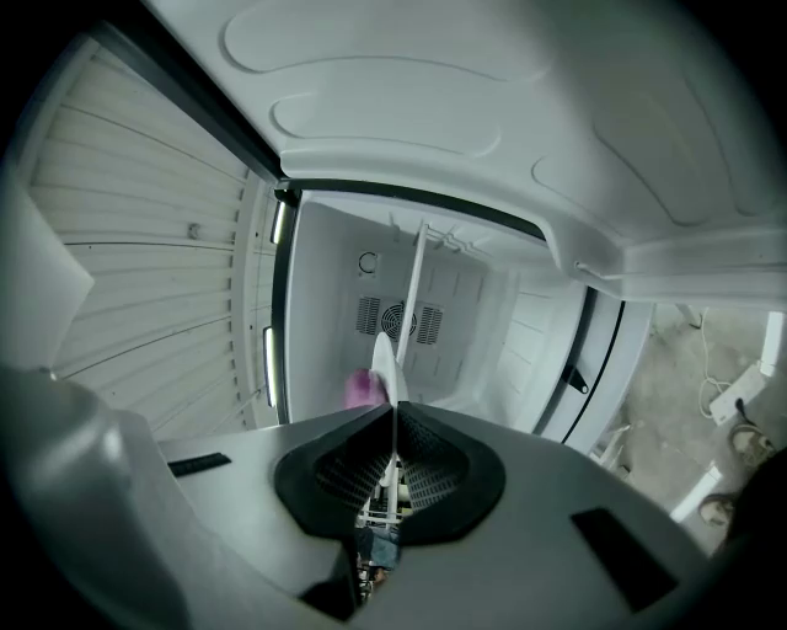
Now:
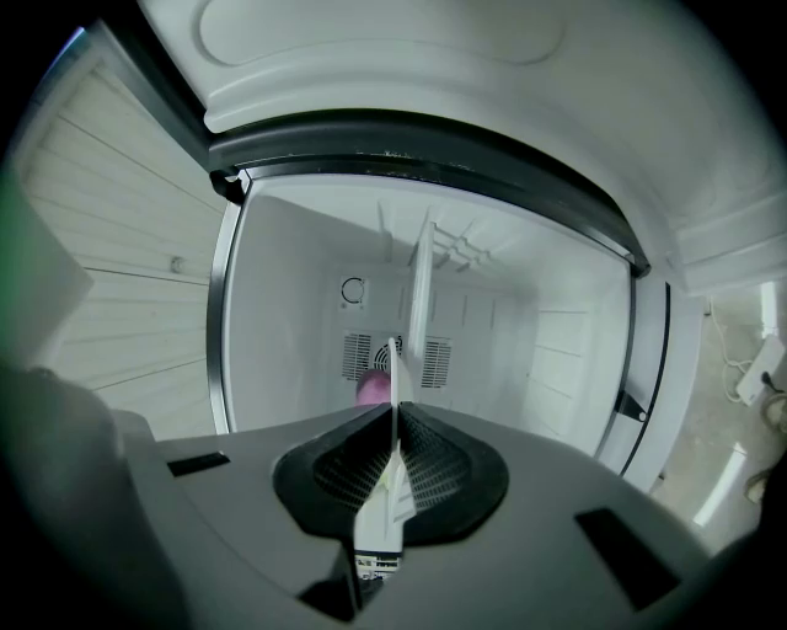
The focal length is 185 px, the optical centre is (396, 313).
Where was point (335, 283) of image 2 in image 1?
[354, 257]
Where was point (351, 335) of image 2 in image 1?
[364, 297]
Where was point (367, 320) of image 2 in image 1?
[377, 286]
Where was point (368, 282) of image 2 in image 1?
[380, 256]
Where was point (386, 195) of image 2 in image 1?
[395, 209]
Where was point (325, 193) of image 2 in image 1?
[354, 204]
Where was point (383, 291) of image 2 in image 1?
[391, 264]
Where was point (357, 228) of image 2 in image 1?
[374, 222]
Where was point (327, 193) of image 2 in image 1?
[356, 205]
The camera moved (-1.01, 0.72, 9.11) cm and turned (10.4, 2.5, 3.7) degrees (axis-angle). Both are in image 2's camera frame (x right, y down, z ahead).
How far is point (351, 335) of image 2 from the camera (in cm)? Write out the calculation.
Same point in image 1: (364, 297)
Lens distortion: small
Without the rotation = (364, 297) rotated by (-10.4, -2.5, -3.7) degrees = (356, 333)
Shift in x = 356 − 351 = 5 px, too small to triangulate
Estimated depth ≈ 32.2 cm
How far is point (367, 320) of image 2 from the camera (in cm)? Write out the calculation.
Same point in image 1: (377, 286)
Lens distortion: small
Without the rotation = (377, 286) rotated by (-10.4, -2.5, -3.7) degrees = (368, 321)
Shift in x = 368 − 367 = 1 px, too small to triangulate
Estimated depth ≈ 32.3 cm
